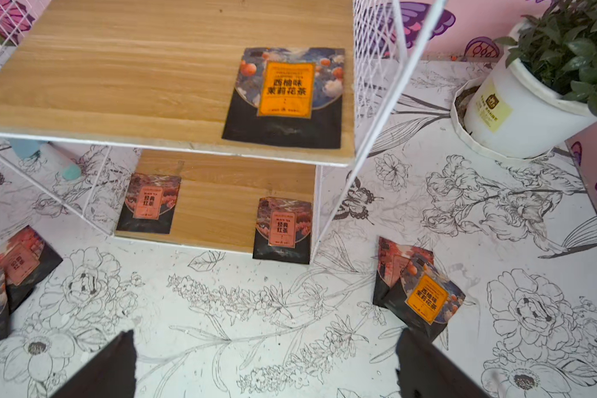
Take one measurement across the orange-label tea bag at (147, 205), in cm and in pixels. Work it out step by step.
Physical span ≈ 4.7 cm
Edge pixels: (145, 218), (151, 186)
Apparent span = √((151 - 145)² + (218 - 186)²) = 33 px
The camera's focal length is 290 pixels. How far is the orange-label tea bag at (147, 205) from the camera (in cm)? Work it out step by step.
Distance = focal length · physical span / apparent span = 290 · 4.7 / 33 = 41.3 cm
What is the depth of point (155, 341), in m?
0.374
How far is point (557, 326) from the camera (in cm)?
37.0
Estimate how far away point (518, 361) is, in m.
0.355
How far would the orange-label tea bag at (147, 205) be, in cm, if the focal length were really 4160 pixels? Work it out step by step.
Distance = focal length · physical span / apparent span = 4160 · 4.7 / 33 = 592.5 cm
